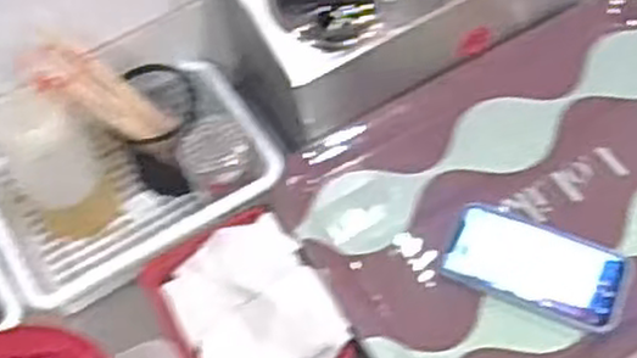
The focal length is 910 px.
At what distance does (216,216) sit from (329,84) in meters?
0.170

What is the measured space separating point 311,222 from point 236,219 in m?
0.074

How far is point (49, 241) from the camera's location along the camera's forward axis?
881mm

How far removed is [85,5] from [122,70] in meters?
0.081

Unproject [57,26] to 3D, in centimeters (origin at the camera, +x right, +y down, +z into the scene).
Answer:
(-22.5, -13.3, 80.6)

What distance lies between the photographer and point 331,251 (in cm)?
78.8

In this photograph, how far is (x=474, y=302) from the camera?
0.749m

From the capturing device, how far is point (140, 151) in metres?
0.872

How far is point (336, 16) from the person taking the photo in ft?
2.487

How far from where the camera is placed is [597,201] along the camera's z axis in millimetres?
824

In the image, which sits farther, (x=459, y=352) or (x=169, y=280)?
(x=169, y=280)

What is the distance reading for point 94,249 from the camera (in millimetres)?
870

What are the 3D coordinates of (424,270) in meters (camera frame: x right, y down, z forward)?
(0.090, 0.077, 0.765)

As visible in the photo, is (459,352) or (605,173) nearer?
(459,352)

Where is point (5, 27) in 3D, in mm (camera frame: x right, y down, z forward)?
(-261, -127, 782)

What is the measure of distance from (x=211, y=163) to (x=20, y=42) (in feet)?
0.631

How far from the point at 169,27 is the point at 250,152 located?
14.9 centimetres

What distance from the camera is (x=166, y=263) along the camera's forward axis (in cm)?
84.4

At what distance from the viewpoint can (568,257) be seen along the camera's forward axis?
764 mm

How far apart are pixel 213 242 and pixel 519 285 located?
273 mm

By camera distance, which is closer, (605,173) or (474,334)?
(474,334)
